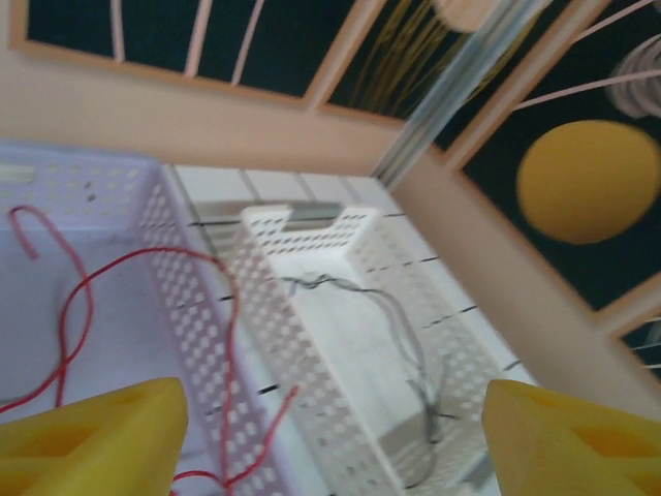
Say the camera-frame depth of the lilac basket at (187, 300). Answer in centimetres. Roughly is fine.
Around 32 cm.
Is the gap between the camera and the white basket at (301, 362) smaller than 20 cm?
Nope.
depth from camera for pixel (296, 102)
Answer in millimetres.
The depth is 547 mm.
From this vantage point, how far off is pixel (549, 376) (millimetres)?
The camera is 635 mm from pixel (549, 376).
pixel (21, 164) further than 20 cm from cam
Yep.
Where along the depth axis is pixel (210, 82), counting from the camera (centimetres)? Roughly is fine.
Somewhere near 45 cm.
